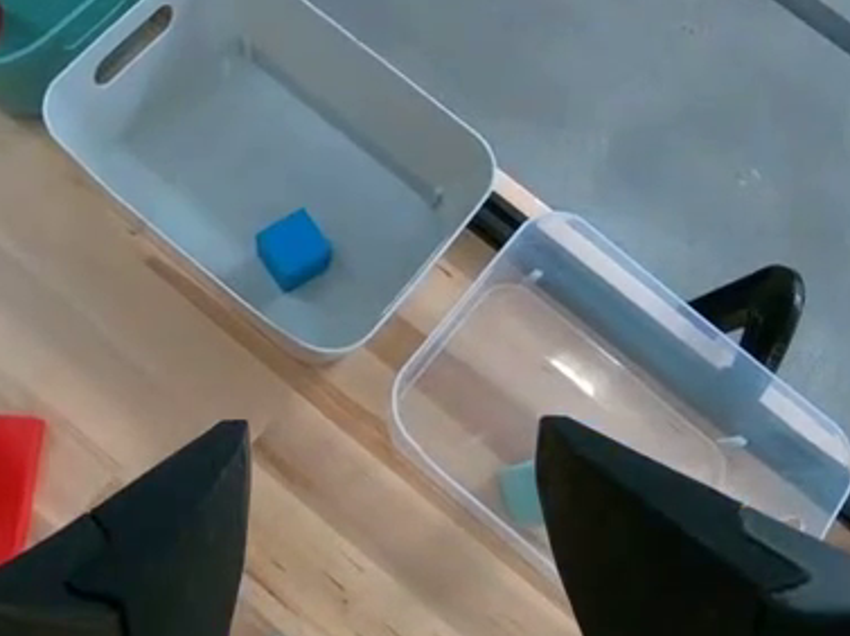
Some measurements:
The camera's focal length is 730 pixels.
If the picture were mirrored vertically, on which side of the teal block near (x=517, y=477) would the red bar near (x=12, y=434) show up, left or right?
Left

If I nudge the teal block near (x=517, y=477) horizontally to increase its separation from the gripper, does it move right or left?
Right

Sweeping your eyes across the image from right to left, which do you reach first, the blue cube near (x=291, y=244) or the red bar near (x=12, y=434)?
The blue cube

Of right or left, which half of the picture contains the part of the white bin near (x=226, y=109)?
Left

